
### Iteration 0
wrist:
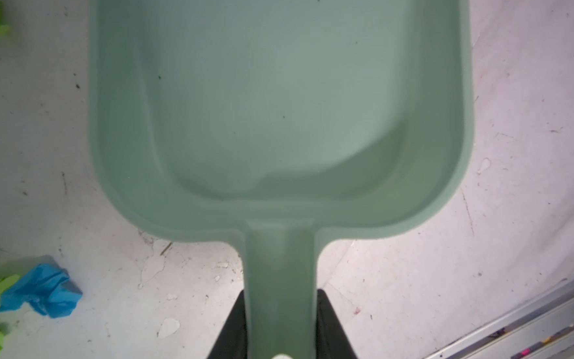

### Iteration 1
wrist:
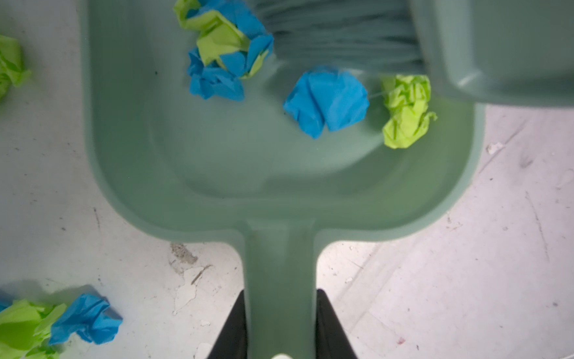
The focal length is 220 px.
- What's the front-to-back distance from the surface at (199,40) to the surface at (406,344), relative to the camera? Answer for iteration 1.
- Roughly 5.9 cm
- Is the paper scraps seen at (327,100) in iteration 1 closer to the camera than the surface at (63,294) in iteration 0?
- Yes

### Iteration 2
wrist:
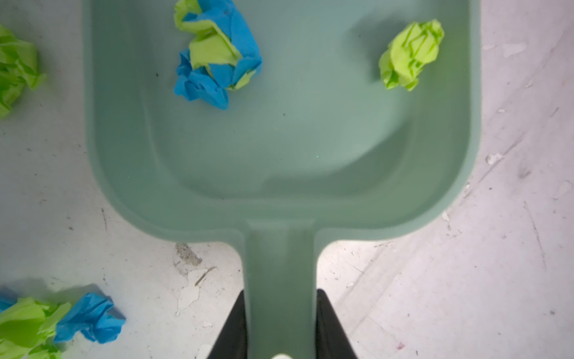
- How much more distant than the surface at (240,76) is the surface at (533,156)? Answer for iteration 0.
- Roughly 3.8 cm
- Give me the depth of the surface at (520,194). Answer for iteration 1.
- Roughly 11.5 cm
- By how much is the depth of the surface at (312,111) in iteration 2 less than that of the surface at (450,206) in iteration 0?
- 4.0 cm
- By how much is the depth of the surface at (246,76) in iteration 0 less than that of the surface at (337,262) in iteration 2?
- 2.7 cm
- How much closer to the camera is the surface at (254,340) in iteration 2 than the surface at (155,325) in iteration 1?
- 6.9 cm
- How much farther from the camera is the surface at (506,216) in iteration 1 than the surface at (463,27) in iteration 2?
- 3.8 cm
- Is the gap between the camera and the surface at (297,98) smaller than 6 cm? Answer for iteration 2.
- No
